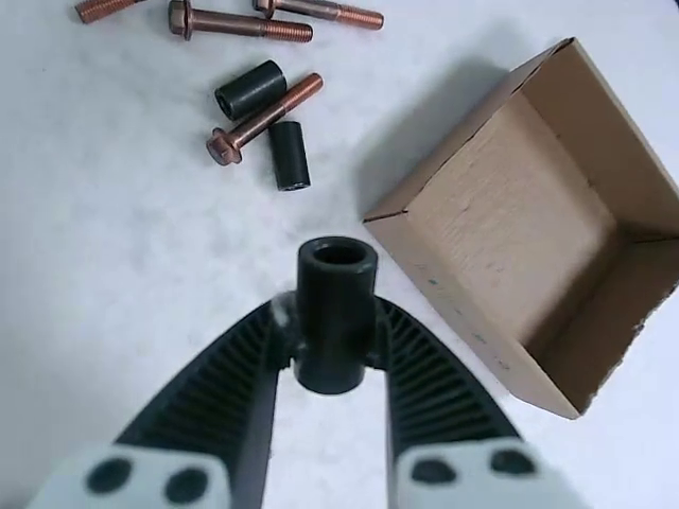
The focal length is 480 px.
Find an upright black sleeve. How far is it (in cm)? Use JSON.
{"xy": [336, 286], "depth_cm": 11.2}
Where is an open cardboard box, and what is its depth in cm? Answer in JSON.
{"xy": [459, 284], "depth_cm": 23.1}
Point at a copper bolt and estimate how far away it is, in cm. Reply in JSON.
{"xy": [265, 115], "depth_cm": 24.3}
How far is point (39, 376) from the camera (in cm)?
20.9
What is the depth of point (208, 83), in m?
0.249
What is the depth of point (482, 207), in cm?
29.0
